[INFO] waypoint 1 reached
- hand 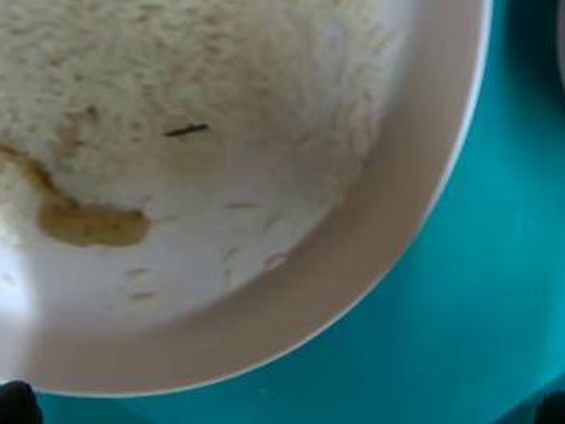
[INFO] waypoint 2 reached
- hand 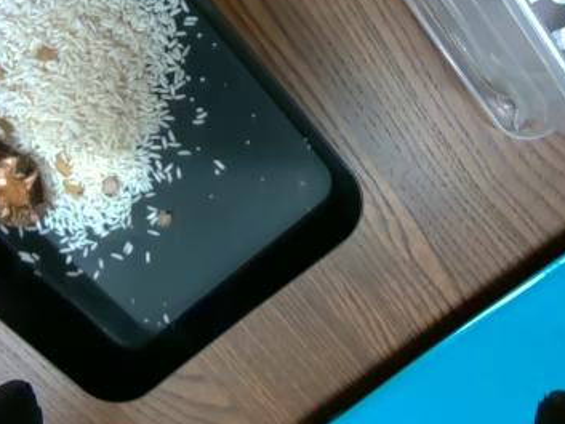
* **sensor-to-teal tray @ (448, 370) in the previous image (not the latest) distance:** 164 millimeters
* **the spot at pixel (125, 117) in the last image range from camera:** 273 millimeters
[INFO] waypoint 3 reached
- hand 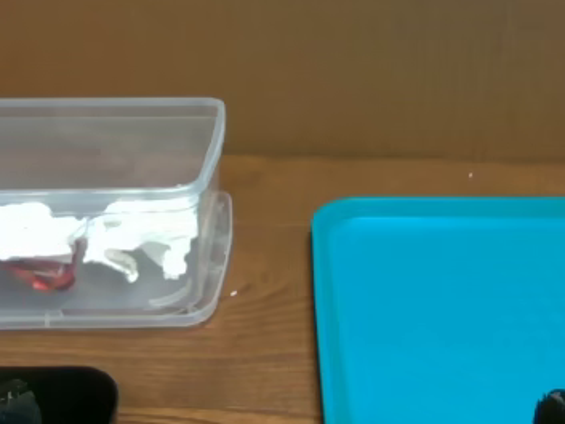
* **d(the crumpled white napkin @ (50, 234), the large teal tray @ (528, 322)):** 326 millimeters
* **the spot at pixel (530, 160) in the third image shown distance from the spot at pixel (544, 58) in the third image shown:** 118 millimeters
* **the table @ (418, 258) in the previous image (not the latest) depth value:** 309 millimeters
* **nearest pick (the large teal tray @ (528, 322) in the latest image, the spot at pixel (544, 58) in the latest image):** the large teal tray @ (528, 322) in the latest image
